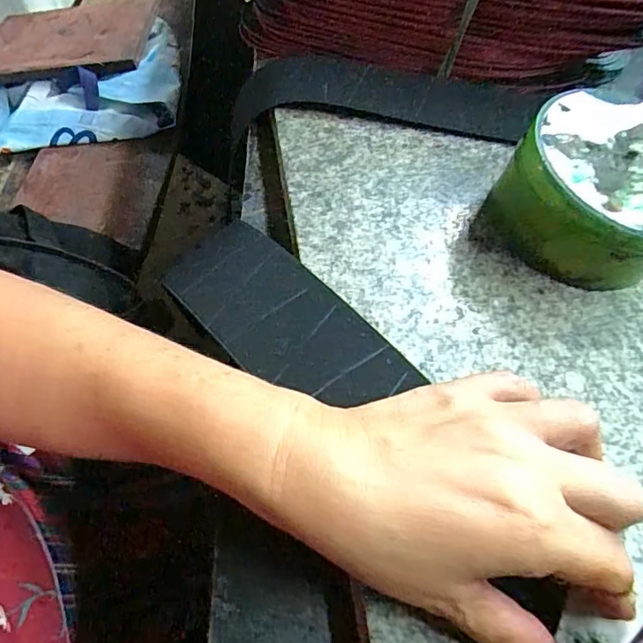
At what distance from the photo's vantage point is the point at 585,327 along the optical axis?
0.305 meters

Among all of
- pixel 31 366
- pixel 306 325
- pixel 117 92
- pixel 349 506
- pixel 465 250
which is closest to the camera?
pixel 349 506

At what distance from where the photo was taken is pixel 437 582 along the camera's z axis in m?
0.194

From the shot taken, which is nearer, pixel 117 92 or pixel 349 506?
pixel 349 506

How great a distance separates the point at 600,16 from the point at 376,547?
39.9cm

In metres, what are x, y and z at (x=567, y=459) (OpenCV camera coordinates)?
(0.090, 0.049, 0.214)

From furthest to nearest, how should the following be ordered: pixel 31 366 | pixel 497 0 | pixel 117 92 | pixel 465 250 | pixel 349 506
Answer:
1. pixel 117 92
2. pixel 497 0
3. pixel 465 250
4. pixel 31 366
5. pixel 349 506

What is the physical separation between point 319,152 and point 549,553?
0.831 feet

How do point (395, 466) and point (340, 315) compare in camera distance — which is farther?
point (340, 315)

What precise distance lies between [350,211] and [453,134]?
112 mm

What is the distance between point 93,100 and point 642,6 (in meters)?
0.632

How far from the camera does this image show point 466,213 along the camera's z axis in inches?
12.99

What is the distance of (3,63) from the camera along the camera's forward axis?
719 millimetres

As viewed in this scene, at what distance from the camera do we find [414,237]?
0.314m

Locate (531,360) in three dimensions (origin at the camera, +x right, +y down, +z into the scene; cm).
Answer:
(10.7, 1.7, 28.9)

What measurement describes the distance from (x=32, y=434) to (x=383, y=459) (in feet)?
0.560

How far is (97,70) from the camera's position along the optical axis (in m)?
0.684

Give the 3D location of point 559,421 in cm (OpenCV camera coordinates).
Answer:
(9.2, 3.7, 22.4)

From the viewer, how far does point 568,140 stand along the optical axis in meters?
0.286

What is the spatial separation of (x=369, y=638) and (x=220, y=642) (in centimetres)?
6.1

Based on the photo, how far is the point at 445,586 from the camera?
7.71 inches

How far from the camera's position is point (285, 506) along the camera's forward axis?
0.195 m

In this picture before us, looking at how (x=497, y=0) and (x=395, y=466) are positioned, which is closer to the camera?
(x=395, y=466)
